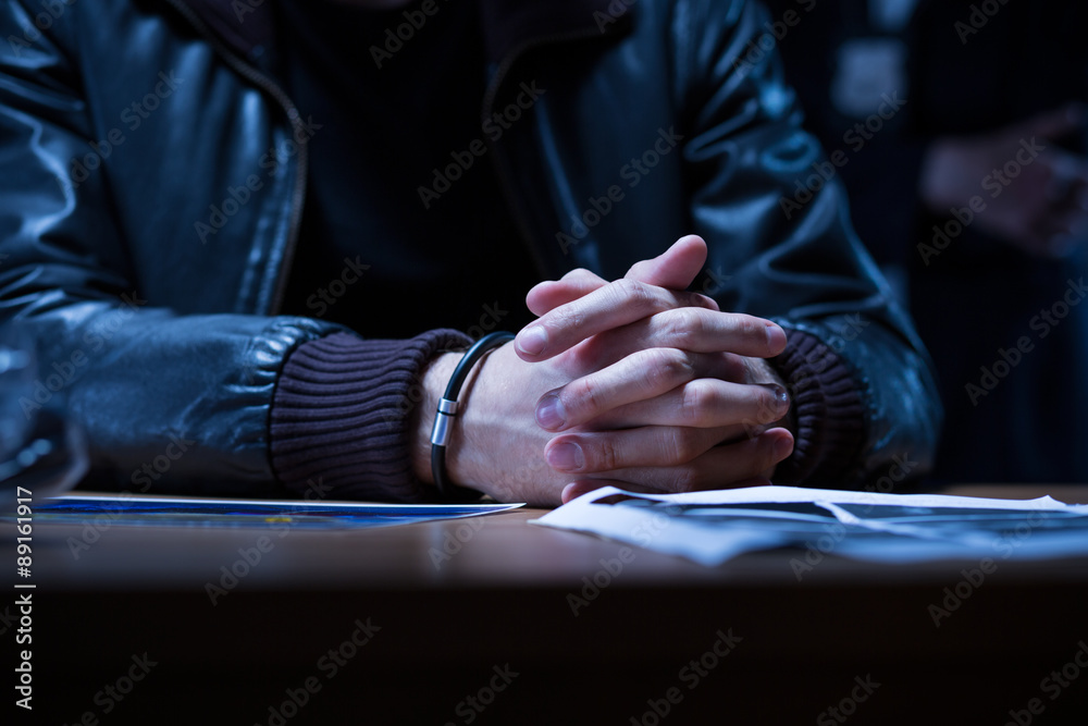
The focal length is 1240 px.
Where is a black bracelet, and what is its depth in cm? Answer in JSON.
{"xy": [450, 414], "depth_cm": 59.2}
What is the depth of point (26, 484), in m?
0.446
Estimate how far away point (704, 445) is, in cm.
57.1
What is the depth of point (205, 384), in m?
0.639
